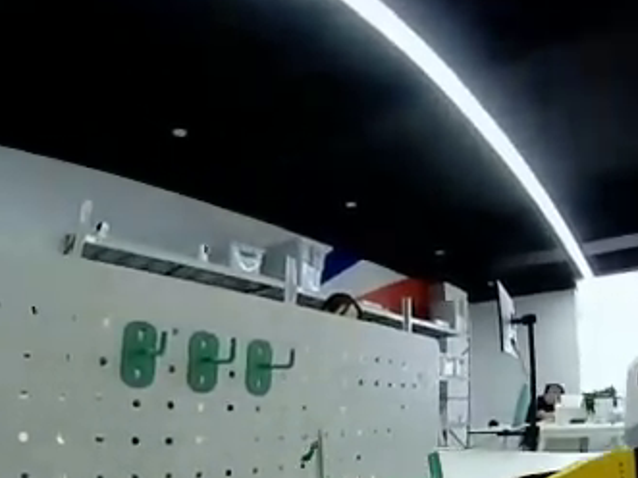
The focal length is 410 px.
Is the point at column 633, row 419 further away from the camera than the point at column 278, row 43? No
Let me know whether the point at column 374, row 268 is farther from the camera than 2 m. Yes
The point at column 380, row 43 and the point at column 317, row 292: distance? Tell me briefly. Close to 1.89 m.
